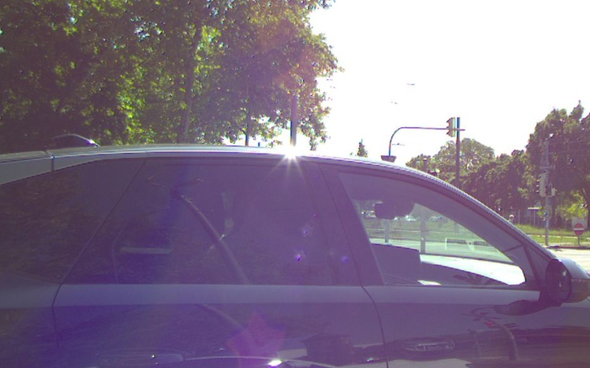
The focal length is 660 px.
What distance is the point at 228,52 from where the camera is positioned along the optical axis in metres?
21.3

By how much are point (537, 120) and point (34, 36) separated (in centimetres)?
5159

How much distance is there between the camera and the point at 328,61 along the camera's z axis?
1047 inches

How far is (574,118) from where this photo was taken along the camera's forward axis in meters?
61.3

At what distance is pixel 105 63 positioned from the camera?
25.1 m

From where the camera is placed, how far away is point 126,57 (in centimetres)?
2894

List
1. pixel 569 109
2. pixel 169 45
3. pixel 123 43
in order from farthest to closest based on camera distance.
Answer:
pixel 569 109 → pixel 123 43 → pixel 169 45

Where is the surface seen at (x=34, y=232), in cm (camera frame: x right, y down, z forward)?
(-71, 13, 183)

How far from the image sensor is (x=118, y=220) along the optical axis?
6.44 feet

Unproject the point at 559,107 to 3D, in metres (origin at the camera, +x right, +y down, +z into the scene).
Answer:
(26.50, -7.36, 66.21)

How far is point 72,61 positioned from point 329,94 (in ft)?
42.7

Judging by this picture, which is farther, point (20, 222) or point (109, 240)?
point (109, 240)

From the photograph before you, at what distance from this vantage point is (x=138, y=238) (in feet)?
6.18

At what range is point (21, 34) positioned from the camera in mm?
24921

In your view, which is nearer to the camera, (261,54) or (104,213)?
(104,213)

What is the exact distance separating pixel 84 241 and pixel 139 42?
63.4ft

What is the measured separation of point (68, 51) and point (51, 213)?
26.1 m

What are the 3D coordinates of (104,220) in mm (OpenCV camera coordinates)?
(-552, 102, 1939)

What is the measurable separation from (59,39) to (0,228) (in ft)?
86.2

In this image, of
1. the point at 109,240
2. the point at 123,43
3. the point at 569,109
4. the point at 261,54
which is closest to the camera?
the point at 109,240

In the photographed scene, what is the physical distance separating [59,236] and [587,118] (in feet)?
221

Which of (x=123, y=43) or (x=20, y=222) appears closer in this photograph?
(x=20, y=222)

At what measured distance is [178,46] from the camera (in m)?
19.7
